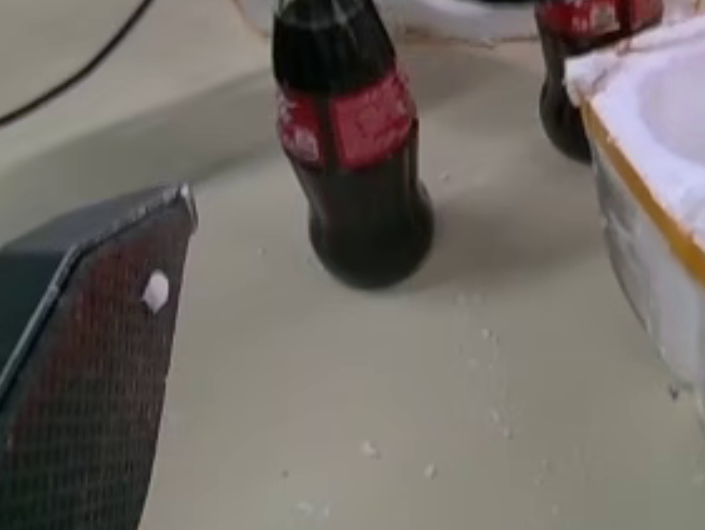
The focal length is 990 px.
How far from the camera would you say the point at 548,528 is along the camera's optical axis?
35.9 cm

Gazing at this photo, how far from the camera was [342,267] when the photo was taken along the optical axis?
439 millimetres

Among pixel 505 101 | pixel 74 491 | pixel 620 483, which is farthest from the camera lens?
pixel 505 101

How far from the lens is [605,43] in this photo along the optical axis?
412 millimetres

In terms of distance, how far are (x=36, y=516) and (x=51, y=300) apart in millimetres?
15

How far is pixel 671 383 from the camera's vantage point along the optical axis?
1.268ft

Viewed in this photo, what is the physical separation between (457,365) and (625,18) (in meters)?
0.161

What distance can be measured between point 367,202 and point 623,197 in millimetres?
105

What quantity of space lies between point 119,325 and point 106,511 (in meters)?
0.014

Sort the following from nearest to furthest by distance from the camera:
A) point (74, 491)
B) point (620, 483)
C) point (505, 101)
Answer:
point (74, 491), point (620, 483), point (505, 101)

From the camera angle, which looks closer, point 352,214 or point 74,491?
point 74,491

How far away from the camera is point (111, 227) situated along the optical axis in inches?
3.37

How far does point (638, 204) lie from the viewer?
1.096ft

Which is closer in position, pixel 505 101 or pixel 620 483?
pixel 620 483

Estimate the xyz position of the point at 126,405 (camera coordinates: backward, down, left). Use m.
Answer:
(-0.083, 0.011, 0.018)

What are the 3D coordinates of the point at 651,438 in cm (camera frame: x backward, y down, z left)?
(-37.4, 6.5, -11.2)

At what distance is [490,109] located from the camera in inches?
19.83

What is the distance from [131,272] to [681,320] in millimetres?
278

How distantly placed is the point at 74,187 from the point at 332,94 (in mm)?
211

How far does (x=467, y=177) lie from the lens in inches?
18.82

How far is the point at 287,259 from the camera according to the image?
0.464m

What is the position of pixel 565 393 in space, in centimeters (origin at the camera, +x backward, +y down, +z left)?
(-39.5, 5.0, -8.5)

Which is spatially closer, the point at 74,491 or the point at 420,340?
the point at 74,491
